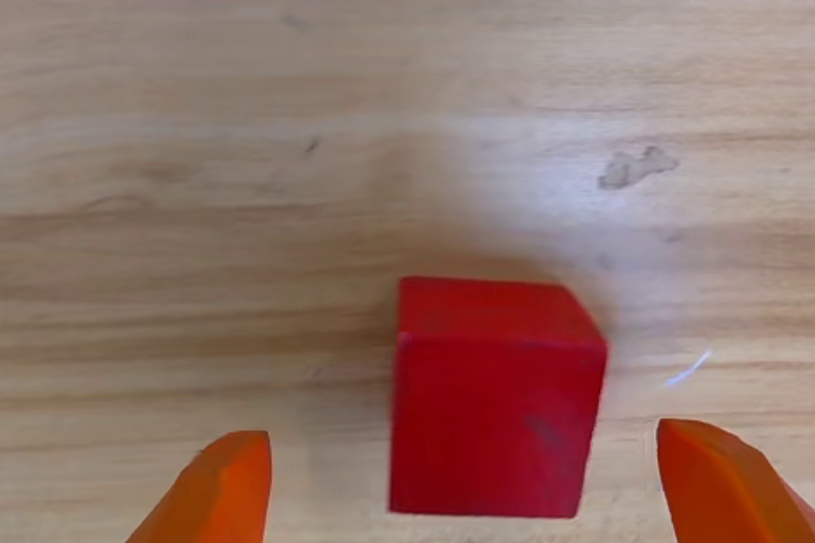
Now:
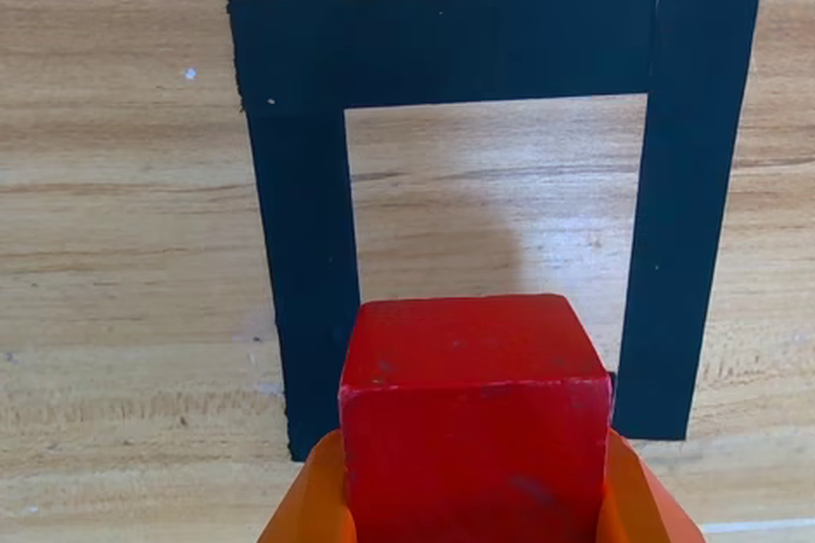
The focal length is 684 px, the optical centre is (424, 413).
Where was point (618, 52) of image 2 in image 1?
out of view
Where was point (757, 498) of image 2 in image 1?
out of view
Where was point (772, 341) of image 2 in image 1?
out of view
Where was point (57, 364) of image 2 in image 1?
hidden
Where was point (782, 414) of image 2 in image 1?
out of view
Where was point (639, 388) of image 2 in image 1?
out of view
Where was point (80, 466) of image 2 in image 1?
out of view
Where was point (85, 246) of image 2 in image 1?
[755, 408]
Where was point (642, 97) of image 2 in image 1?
out of view
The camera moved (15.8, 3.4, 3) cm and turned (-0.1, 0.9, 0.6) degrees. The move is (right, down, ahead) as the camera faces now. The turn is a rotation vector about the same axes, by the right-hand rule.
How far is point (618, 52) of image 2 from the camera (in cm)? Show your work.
Match in image 1: out of view, so can't triangulate
Depth by eye ~ 13.5 cm
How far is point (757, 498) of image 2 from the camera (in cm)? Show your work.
Match in image 1: out of view, so can't triangulate
Depth by eye ~ 18.6 cm
